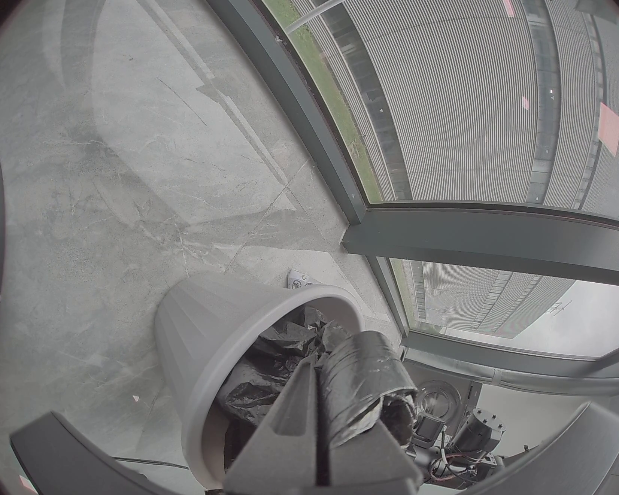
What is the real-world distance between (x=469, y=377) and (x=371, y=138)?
1.97m

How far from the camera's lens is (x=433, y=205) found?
0.51m

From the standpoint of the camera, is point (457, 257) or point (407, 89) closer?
point (407, 89)

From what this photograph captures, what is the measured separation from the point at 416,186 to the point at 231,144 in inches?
19.12

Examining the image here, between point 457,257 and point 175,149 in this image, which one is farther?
point 457,257

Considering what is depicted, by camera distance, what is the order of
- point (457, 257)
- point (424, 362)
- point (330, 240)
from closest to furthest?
point (457, 257) → point (330, 240) → point (424, 362)

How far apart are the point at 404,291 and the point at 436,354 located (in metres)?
0.93

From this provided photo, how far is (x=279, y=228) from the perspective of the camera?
0.43m

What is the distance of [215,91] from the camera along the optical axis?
0.28 metres

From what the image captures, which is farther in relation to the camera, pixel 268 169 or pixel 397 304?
pixel 397 304

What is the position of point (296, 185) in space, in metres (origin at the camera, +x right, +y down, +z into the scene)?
(-0.032, -0.148, 0.455)

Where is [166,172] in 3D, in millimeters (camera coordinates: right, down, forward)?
(-216, -115, 246)

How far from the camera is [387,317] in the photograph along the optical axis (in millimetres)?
1106

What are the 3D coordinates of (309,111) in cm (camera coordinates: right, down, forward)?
(-0.3, -31.5, 40.1)

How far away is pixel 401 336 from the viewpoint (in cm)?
153.7

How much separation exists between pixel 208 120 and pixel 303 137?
0.23m

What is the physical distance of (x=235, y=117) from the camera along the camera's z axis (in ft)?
1.04

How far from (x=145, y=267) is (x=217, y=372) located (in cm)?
24.2

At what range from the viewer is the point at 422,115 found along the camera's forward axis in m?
0.34

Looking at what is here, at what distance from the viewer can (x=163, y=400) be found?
0.23 meters

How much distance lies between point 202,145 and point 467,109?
1.693 ft

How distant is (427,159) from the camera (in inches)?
16.72

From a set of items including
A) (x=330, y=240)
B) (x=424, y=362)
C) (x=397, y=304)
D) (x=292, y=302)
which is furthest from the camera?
(x=424, y=362)
